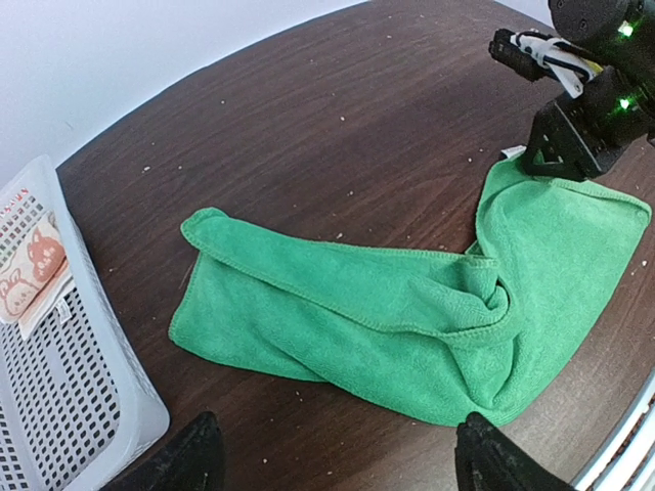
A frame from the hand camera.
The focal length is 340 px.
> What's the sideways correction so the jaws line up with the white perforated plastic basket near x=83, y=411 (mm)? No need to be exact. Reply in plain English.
It comes to 239 mm to the left.
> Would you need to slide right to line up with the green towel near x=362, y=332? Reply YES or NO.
YES
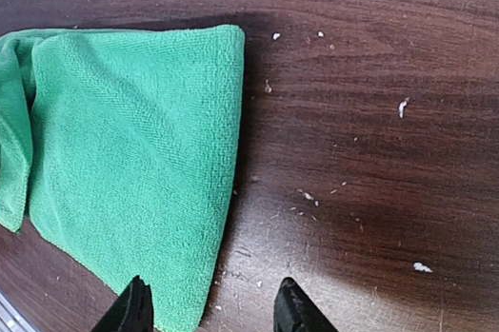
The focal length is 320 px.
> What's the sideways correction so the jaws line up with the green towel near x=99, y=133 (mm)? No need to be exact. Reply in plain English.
It comes to 64 mm to the left.
